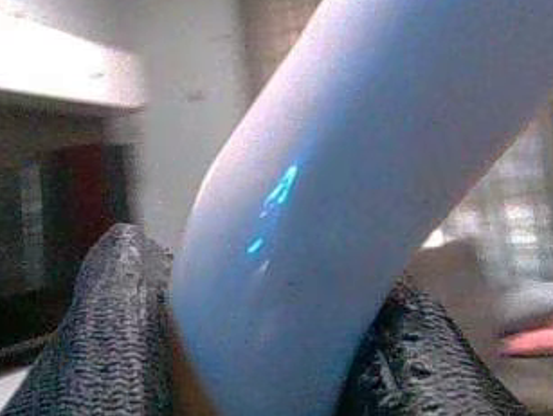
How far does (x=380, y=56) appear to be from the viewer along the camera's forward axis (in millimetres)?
70

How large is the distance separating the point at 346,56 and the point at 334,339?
0.027 metres

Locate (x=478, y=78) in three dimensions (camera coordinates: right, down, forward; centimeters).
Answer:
(1.8, -1.2, 7.1)

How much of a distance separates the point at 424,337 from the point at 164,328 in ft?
0.085

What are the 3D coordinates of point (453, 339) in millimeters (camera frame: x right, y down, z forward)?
(17, 13, 75)

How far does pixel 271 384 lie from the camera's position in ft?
0.238

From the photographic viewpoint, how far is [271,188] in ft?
0.237

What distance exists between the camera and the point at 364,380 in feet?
0.232

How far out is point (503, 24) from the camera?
70 millimetres

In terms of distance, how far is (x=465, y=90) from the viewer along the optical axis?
7.1 cm

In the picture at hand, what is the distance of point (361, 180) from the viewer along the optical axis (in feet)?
0.232

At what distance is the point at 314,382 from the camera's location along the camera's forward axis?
0.073m

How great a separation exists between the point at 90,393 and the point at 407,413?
2.7 cm

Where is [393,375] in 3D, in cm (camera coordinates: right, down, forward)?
(1.1, 1.5, 6.9)

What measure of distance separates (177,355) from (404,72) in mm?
36

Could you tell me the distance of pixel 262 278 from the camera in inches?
2.82
